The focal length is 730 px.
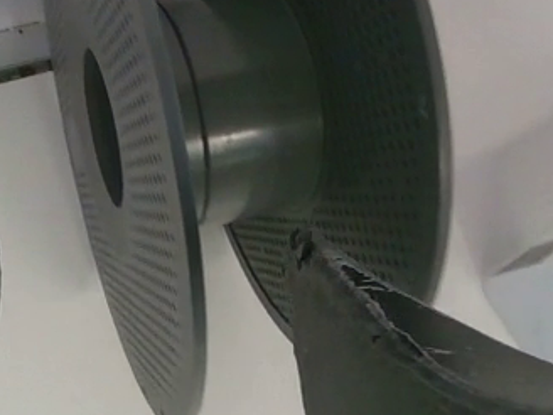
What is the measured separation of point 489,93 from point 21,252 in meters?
0.259

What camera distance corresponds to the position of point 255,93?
21.3 centimetres

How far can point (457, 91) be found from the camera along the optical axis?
404 mm

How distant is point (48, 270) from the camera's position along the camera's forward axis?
1.034 ft

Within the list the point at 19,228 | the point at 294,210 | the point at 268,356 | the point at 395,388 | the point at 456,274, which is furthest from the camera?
the point at 456,274

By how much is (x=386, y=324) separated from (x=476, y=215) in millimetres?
301

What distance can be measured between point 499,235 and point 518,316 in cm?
4.1

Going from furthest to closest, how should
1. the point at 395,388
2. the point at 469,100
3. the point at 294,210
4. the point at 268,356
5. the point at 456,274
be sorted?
the point at 469,100 > the point at 456,274 > the point at 268,356 > the point at 294,210 > the point at 395,388

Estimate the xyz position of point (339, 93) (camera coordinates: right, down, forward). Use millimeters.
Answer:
(17, -32, 209)

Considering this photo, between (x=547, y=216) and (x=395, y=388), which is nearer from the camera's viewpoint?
(x=395, y=388)

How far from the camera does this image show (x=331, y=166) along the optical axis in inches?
8.72

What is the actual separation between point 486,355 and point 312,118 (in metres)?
0.137

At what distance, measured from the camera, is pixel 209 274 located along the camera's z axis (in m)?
0.340

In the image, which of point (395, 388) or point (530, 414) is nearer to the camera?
point (530, 414)

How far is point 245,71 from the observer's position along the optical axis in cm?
21.2

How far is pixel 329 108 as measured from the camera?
0.706 feet

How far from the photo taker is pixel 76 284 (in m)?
0.318

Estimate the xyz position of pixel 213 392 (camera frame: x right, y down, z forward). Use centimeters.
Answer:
(-2.9, 8.1, 32.6)

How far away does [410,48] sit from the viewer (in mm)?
180

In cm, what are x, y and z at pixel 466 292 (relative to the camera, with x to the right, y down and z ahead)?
(8.9, 4.1, 37.6)

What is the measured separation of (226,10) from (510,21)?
0.254 metres
